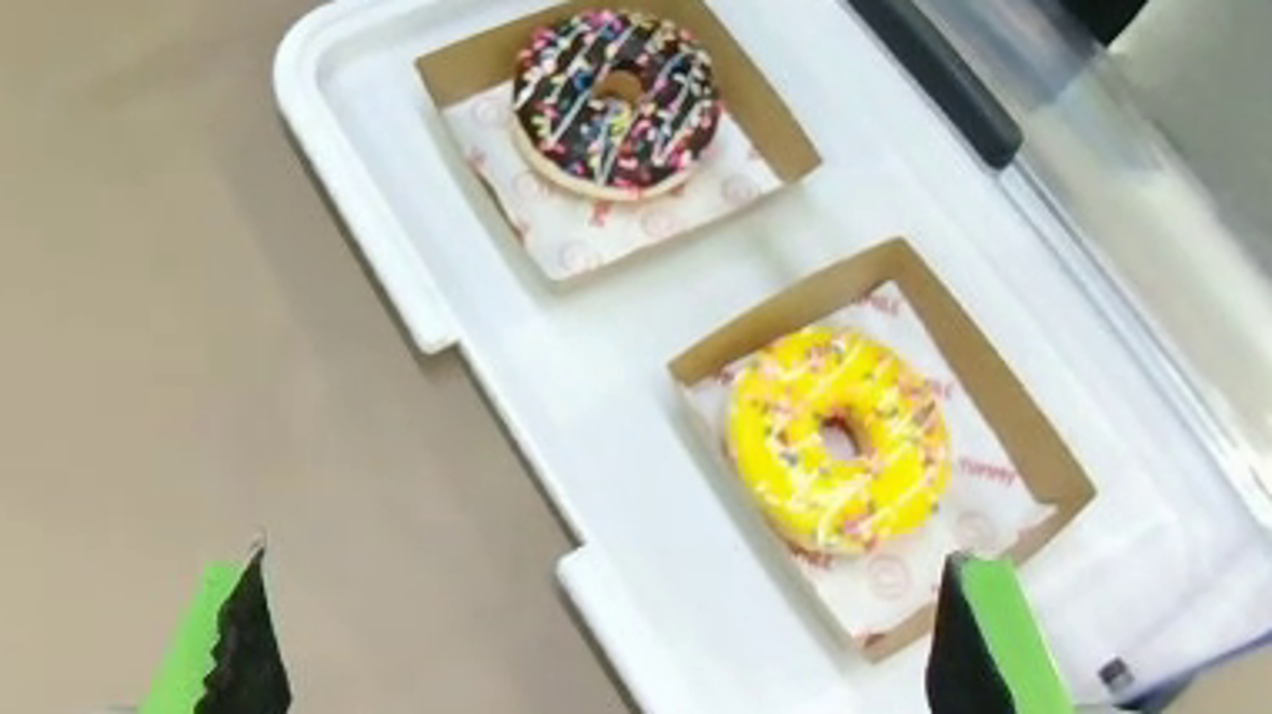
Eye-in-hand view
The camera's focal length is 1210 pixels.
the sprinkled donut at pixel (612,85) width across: 91 millimetres.
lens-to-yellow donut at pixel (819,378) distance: 468 millimetres.
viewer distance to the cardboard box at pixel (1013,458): 490 millimetres.
